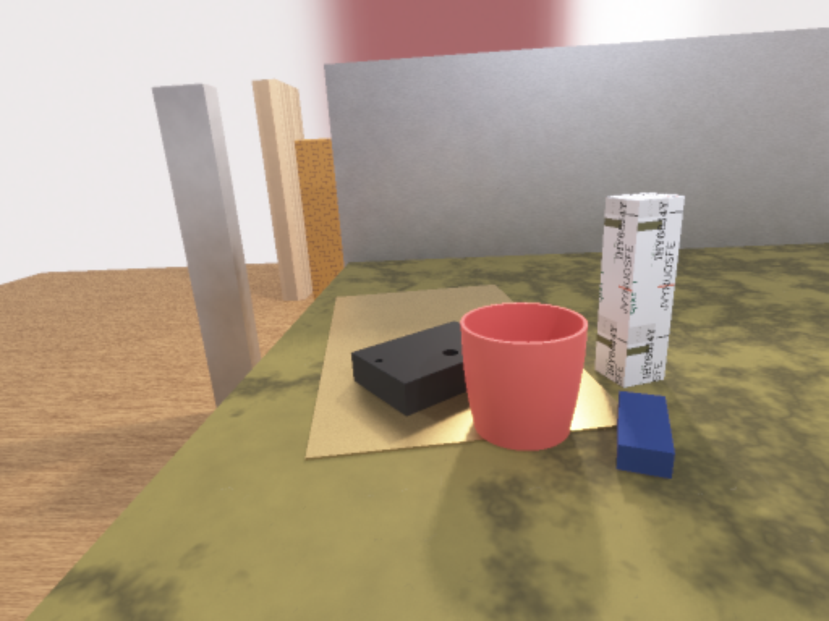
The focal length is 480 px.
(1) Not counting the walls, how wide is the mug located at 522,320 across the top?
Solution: 8.9 cm
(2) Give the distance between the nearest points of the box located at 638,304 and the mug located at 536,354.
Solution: 6.7 cm
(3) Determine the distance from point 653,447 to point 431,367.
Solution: 18.7 cm
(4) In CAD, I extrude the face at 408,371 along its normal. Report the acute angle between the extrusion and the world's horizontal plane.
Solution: 89 deg
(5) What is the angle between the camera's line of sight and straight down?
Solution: 72 deg
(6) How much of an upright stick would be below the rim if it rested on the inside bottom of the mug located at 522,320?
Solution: 8.7 cm
